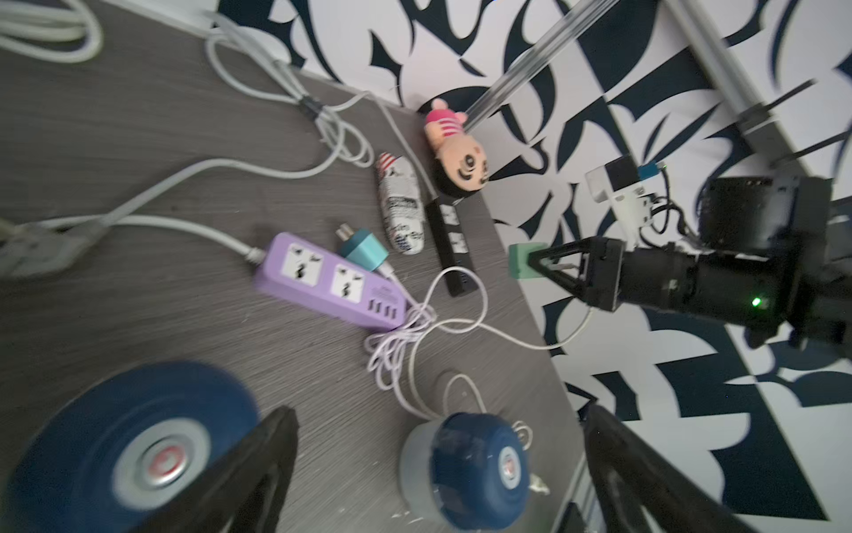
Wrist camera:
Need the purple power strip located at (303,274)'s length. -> 16.1 centimetres.
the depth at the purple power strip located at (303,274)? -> 28.9 centimetres.
